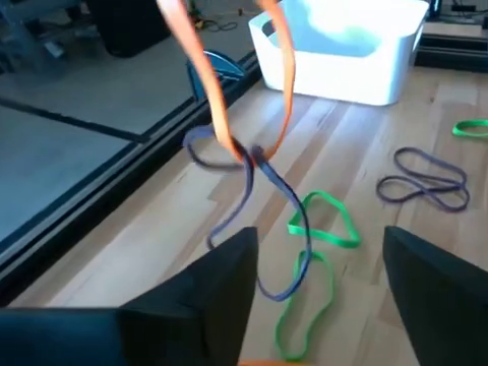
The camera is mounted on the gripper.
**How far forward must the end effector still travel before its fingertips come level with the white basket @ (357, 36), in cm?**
41.6 cm

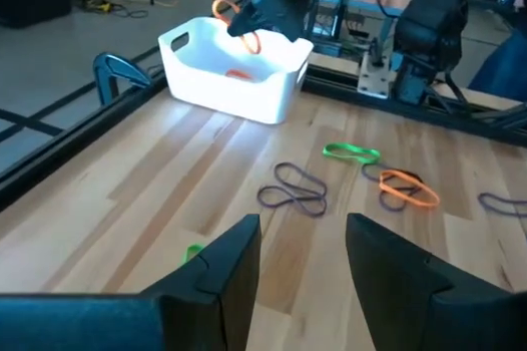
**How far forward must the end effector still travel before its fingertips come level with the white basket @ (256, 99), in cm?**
33.7 cm

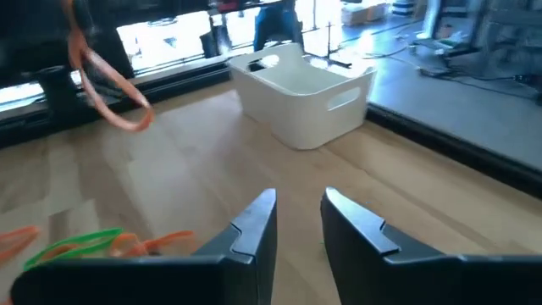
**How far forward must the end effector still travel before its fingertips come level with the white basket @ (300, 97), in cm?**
20.9 cm

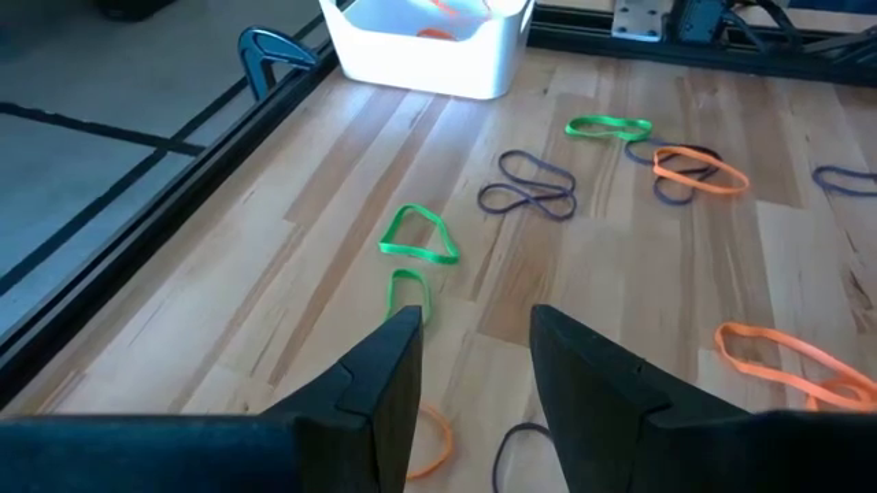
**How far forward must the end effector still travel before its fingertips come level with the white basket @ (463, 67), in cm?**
34.3 cm

